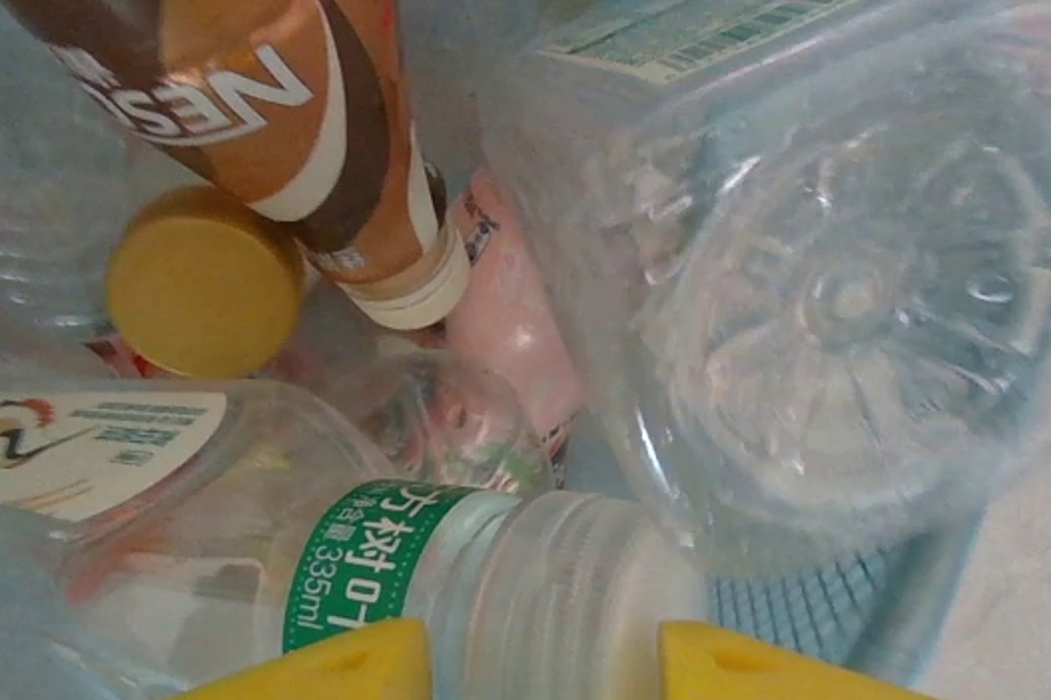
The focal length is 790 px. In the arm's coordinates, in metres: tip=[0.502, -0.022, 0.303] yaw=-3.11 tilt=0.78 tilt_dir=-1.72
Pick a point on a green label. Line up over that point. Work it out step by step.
Green label: at (365, 547)
Where the gripper would land: (537, 661)
Error right in the picture ≈ -0.022 m
Error up in the picture ≈ 0.015 m
Picture right, in the arm's axes = (cos(yaw), sin(yaw)) = (cos(-3.11), sin(-3.11)) = (-1.000, -0.032)
Picture up, in the arm's axes = (-sin(yaw), cos(yaw)) = (0.032, -1.000)
Move = error right · picture right + error up · picture up = -0.022 · (-1.000, -0.032) + 0.015 · (0.032, -1.000) = (0.022, -0.014) m
New position = tip + move = (0.502, -0.022) + (0.022, -0.014) = (0.524, -0.036) m
Distance to move = √(0.022² + (-0.014)²) = 0.026 m
Lined up already (within 0.02 m)? 0.026 ≥ 0.02, so no
